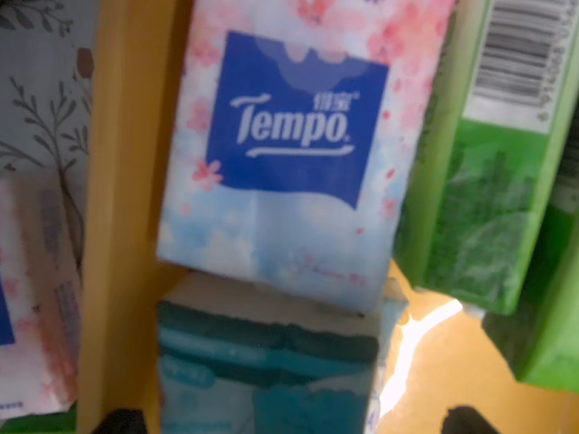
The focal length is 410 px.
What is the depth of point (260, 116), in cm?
8.0
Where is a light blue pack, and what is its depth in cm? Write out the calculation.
Position in the image: (265, 358)
Endpoints: (161, 417), (365, 419)
Span in pixels = sqrt((365 - 161)^2 + (419 - 417)^2) = 204 px
Actual span: about 4.7 cm
Depth = focal length * actual span / span in pixels = 410 * 4.7 / 204 = 9.4 cm
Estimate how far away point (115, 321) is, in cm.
8.6
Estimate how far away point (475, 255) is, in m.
0.09
